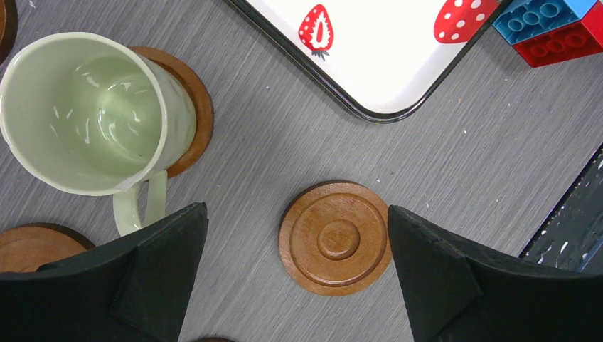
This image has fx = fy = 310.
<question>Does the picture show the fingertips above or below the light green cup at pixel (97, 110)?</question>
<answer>below</answer>
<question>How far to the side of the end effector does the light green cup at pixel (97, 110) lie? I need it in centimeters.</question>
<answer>15.9 cm left</answer>
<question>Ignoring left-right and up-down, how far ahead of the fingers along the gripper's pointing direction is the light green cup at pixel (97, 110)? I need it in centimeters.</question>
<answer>11.0 cm</answer>
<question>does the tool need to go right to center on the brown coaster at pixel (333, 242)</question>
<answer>yes</answer>
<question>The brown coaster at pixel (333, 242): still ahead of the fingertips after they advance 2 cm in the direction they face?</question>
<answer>yes</answer>
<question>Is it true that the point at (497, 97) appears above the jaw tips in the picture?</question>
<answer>yes</answer>
